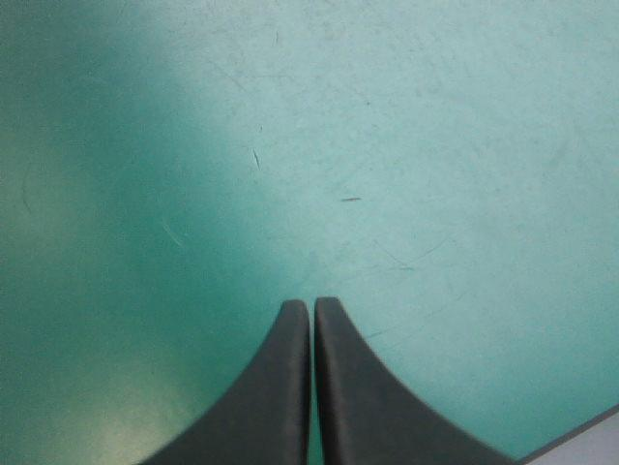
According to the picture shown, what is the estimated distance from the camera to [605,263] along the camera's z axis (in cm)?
20.5

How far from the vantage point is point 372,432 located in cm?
6.4

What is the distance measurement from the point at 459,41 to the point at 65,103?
195 mm

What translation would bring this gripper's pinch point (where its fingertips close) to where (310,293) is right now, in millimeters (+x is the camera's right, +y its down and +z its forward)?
(1, 5, 87)

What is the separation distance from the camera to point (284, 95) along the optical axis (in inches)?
9.15

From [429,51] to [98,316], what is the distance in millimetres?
196

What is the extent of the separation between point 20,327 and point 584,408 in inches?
9.26

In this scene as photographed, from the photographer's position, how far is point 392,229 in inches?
8.38

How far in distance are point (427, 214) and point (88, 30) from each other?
19.3 cm

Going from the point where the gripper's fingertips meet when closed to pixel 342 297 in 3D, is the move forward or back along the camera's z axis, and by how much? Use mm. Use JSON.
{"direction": "forward", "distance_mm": 86}

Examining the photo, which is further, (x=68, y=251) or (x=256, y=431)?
(x=68, y=251)

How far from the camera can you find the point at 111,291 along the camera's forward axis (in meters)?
0.211

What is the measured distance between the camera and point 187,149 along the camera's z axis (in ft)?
0.746

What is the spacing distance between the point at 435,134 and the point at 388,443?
0.182m

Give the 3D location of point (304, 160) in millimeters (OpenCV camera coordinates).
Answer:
(-1, -23, 223)

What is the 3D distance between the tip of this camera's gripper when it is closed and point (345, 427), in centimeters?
5.4

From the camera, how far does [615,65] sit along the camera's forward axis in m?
0.232

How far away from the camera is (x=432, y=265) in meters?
0.209

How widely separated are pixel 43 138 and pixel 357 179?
152 mm

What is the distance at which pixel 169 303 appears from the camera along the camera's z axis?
0.685ft

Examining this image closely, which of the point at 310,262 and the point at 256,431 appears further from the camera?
the point at 310,262

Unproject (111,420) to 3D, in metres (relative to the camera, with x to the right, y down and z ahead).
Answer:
(-0.079, 0.087, 0.198)

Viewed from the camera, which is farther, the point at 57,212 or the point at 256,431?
the point at 57,212

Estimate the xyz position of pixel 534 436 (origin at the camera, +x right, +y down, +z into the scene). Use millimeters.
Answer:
(89, 89, 189)

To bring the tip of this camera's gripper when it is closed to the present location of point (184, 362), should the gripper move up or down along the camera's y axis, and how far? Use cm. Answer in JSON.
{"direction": "down", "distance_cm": 3.3}
